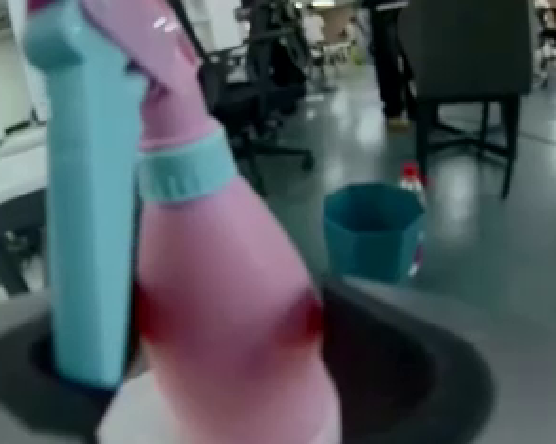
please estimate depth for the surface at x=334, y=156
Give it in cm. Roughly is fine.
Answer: roughly 166 cm
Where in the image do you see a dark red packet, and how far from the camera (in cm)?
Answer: No dark red packet in view, so I can't say.
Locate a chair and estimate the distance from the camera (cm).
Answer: x=471, y=52, 67 cm
